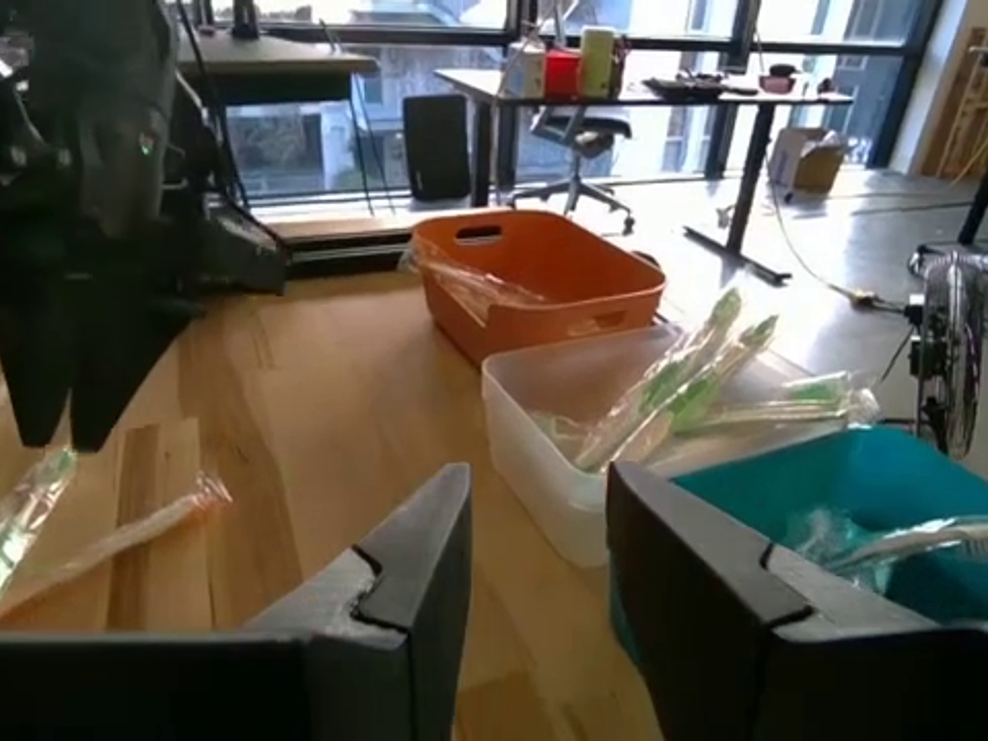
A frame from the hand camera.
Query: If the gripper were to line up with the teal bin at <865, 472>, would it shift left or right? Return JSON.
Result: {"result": "right"}
